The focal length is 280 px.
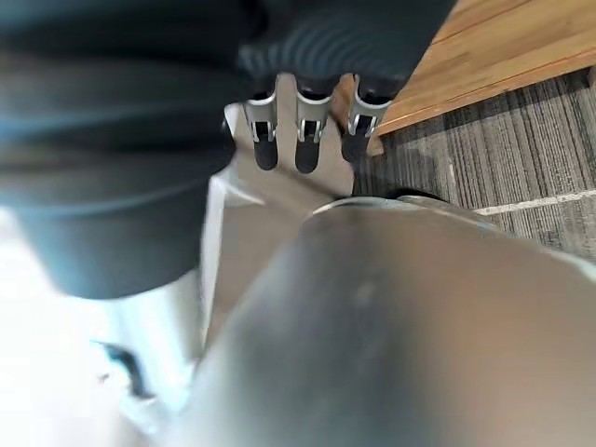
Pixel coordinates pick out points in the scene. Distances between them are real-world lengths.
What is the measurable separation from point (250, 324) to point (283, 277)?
0.063 ft

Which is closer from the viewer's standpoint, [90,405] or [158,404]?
[158,404]

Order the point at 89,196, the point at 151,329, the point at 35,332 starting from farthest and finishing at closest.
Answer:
the point at 35,332 > the point at 151,329 > the point at 89,196

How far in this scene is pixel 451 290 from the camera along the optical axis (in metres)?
0.068

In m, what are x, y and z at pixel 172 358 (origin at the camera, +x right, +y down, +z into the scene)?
(-0.028, 0.030, 0.067)

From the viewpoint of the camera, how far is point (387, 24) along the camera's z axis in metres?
0.045

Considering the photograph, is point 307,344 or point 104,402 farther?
point 104,402

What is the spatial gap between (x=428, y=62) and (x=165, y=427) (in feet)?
1.381

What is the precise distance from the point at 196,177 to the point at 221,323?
18.5 cm

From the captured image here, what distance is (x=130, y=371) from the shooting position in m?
0.065

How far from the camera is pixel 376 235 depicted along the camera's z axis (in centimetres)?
8.9

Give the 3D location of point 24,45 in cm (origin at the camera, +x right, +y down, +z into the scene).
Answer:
(-2.9, -2.1, 3.0)

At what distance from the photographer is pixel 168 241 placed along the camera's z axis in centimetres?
5.0

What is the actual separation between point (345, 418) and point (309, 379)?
0.025 metres

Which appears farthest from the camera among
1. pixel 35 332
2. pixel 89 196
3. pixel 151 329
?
pixel 35 332

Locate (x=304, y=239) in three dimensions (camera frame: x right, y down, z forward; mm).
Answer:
(5, 2, 112)

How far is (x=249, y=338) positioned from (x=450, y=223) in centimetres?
7.3

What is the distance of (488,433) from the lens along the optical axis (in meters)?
0.066

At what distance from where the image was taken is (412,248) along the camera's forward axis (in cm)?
8.1

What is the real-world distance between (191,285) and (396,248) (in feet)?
0.185

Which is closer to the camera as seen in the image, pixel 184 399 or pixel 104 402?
pixel 184 399

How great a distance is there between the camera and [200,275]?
0.215 feet

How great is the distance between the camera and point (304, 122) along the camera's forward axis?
0.133 metres
